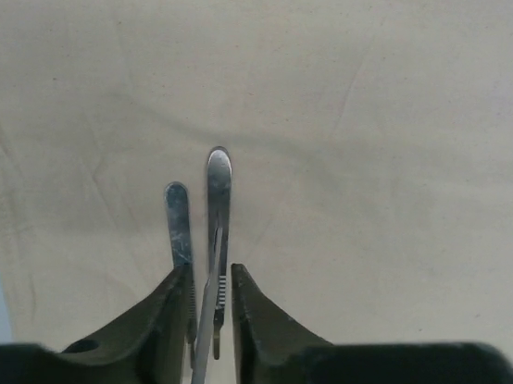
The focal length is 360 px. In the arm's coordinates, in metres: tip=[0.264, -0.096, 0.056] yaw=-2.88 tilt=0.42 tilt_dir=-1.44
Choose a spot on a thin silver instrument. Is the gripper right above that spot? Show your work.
Thin silver instrument: at (211, 288)
Spot straight below the gripper: (209, 221)
Offset right in the image ~ 0.000 m
Offset up in the image ~ -0.033 m
Image right, in the arm's axes = (cos(yaw), sin(yaw)) = (cos(-2.88), sin(-2.88)) = (-0.966, -0.259)
Image up, in the arm's axes = (-sin(yaw), cos(yaw)) = (0.259, -0.966)
Move = offset right * image right + offset up * image up = 0.000 * (-0.966, -0.259) + (-0.033) * (0.259, -0.966) = (-0.009, 0.032) m
Goal = tip + move = (0.264, -0.096) + (-0.009, 0.032) = (0.255, -0.064) m
Length of the move = sqrt((-0.009)**2 + 0.032**2) = 0.033 m
Lined up (within 0.02 m)? 0.033 >= 0.02, so no
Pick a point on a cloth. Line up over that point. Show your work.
Cloth: at (361, 104)
Spot straight below the gripper: (209, 221)
Offset right in the image ~ 0.071 m
Offset up in the image ~ 0.059 m
Image right, in the arm's axes = (cos(yaw), sin(yaw)) = (cos(-2.88), sin(-2.88)) = (-0.966, -0.259)
Image up, in the arm's axes = (-sin(yaw), cos(yaw)) = (0.259, -0.966)
Move = offset right * image right + offset up * image up = 0.071 * (-0.966, -0.259) + 0.059 * (0.259, -0.966) = (-0.053, -0.075) m
Goal = tip + move = (0.264, -0.096) + (-0.053, -0.075) = (0.211, -0.171) m
Length of the move = sqrt((-0.053)**2 + (-0.075)**2) = 0.092 m
Lined up to begin with (within 0.02 m)? 0.092 >= 0.02, so no
